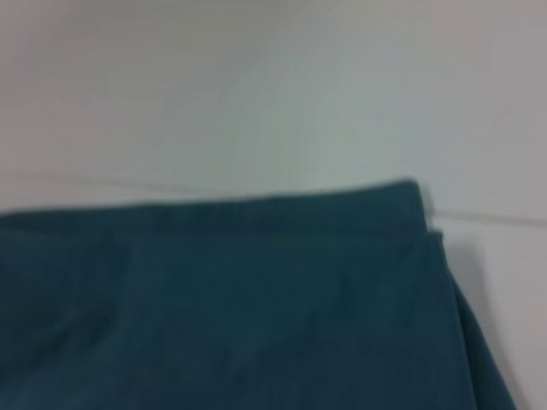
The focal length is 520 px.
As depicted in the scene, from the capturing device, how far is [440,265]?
318 mm

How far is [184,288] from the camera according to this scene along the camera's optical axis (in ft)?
1.17

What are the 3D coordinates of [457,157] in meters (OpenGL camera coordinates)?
(0.135, 0.037, -0.392)

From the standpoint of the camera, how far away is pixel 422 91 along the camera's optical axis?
17.80 inches

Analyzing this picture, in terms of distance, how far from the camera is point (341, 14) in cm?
57.5

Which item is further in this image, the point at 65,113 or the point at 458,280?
the point at 65,113

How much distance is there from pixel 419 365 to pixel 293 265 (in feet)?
0.34

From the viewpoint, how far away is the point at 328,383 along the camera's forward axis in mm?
292

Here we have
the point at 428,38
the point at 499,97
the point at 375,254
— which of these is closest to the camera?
the point at 375,254

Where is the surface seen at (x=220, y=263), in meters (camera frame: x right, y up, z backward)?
(-0.040, -0.040, -0.360)

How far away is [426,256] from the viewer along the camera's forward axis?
325mm

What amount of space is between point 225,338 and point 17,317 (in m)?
0.16

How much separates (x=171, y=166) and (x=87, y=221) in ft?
0.28

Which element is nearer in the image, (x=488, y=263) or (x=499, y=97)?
(x=488, y=263)

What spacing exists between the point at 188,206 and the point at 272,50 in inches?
8.89

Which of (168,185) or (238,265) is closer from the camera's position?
(238,265)

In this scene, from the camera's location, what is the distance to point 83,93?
58.5cm

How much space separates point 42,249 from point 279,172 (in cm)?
19.5

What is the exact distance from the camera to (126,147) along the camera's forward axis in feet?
1.63

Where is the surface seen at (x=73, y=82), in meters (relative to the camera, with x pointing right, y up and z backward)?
(-0.239, 0.144, -0.608)

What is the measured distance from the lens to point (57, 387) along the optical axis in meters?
0.33

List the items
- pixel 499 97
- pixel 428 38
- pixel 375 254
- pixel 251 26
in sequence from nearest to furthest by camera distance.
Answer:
pixel 375 254, pixel 499 97, pixel 428 38, pixel 251 26

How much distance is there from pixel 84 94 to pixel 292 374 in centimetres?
42.4
